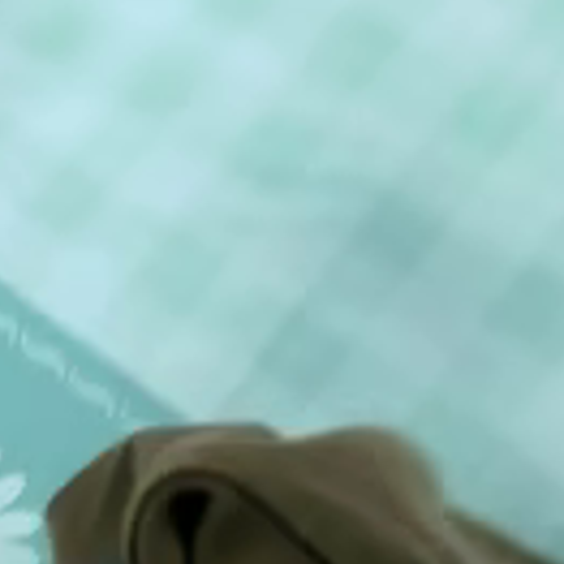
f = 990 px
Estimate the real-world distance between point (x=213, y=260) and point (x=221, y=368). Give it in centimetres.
They're about 6.0 cm apart.

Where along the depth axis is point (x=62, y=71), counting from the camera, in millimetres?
It's 585 mm away.

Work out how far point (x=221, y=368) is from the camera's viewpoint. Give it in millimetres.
Looks like 491 mm.

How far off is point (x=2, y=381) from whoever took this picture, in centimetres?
51.1 cm or so.

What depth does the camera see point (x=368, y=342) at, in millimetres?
Around 480 mm.

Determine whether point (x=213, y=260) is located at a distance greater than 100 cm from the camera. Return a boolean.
false

